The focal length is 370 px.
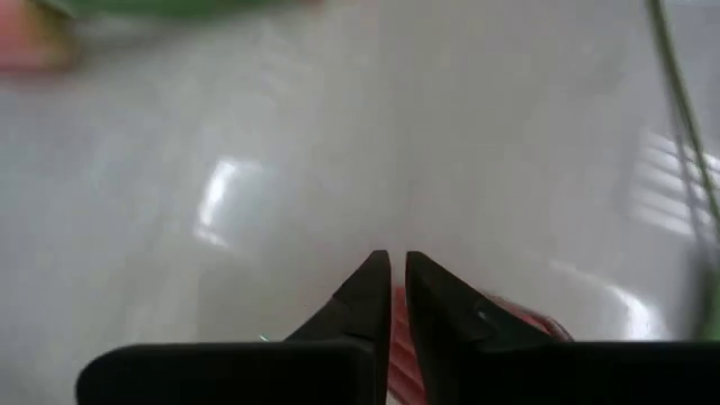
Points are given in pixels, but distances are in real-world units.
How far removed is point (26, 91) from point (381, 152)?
16.1cm

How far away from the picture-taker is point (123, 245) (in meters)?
0.156

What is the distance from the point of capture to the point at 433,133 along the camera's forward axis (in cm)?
19.5

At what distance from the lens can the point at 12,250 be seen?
14.7 centimetres

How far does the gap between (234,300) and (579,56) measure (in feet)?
0.788

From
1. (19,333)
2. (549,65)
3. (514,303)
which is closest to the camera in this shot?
(19,333)

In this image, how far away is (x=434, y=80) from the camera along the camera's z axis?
20.0cm

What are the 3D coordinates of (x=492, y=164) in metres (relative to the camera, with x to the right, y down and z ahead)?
(0.071, -0.023, 0.200)

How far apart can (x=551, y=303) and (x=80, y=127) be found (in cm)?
24.6

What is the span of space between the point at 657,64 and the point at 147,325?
326mm

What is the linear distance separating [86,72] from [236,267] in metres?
0.112

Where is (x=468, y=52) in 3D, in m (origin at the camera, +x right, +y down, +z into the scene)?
(0.060, -0.087, 0.206)

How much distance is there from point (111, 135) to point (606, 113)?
26.9 cm

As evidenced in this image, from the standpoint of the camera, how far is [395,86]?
194 millimetres

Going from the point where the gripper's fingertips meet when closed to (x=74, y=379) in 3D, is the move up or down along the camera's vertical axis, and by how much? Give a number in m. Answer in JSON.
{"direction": "down", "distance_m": 0.052}

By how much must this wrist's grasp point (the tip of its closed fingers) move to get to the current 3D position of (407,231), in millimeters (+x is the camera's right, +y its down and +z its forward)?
(12, -6, 75)

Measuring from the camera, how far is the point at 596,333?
201mm

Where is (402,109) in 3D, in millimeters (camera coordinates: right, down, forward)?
(20, -51, 193)

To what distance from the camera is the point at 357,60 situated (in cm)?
19.2

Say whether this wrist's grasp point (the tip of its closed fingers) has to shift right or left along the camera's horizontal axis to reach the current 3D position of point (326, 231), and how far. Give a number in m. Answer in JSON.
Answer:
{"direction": "left", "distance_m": 0.028}

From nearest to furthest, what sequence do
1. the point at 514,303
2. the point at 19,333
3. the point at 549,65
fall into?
the point at 19,333
the point at 514,303
the point at 549,65

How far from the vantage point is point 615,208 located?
21.4 cm

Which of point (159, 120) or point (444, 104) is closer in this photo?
point (159, 120)

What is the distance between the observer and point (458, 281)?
83 mm

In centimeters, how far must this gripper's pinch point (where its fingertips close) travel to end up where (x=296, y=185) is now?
8.3

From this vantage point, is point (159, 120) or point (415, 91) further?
point (415, 91)

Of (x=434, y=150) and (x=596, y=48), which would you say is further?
(x=596, y=48)
